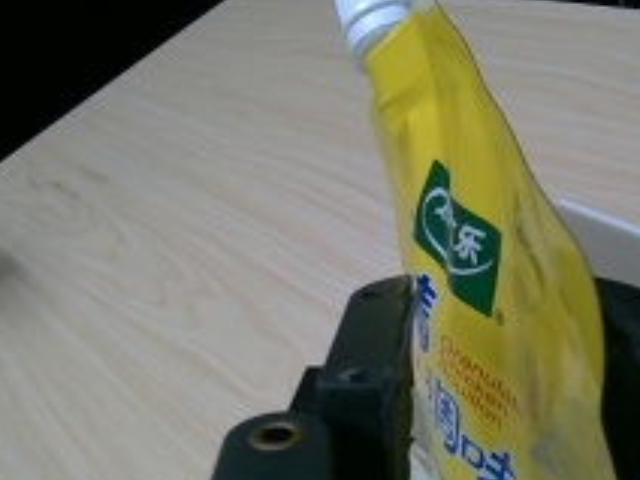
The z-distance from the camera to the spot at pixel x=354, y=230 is 40.2 cm.
